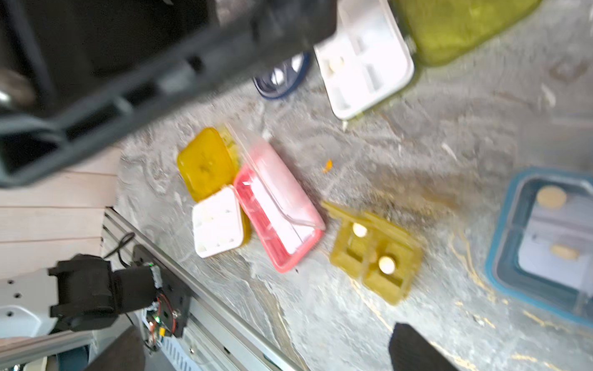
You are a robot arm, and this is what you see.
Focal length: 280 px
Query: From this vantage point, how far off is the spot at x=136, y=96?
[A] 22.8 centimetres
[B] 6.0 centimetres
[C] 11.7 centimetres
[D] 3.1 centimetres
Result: [B]
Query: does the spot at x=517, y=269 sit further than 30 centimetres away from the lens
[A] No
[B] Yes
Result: [A]
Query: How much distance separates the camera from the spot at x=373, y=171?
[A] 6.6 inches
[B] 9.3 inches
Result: [B]
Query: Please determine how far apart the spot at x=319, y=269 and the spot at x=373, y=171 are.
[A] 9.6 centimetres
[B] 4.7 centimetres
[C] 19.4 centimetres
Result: [A]
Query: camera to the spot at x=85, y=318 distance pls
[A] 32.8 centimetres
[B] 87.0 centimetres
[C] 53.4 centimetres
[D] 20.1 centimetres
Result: [A]
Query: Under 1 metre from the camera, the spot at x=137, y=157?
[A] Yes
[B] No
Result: [A]
